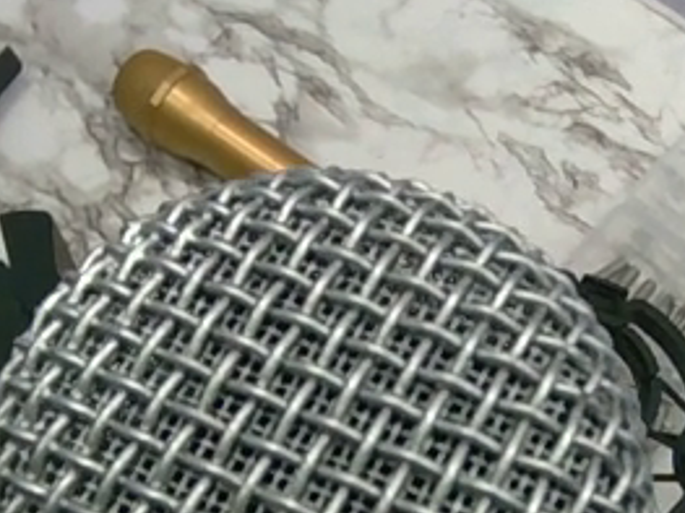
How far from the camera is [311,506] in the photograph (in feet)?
0.242

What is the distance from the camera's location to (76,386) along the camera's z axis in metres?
0.080

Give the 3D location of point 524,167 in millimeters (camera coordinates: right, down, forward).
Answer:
(108, -51, 606)

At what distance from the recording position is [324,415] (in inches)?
2.99

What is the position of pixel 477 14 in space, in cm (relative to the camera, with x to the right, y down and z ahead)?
(8.8, -15.4, 67.1)

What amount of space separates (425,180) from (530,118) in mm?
85

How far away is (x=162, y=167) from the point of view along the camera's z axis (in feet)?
1.897

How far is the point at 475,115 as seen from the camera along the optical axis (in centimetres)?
62.4

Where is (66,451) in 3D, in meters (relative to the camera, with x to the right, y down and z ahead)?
(-0.021, 0.015, 0.077)

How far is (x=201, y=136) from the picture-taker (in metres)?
0.552

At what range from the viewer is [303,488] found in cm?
7.4

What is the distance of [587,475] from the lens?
0.075 m

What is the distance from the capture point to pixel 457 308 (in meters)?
0.082
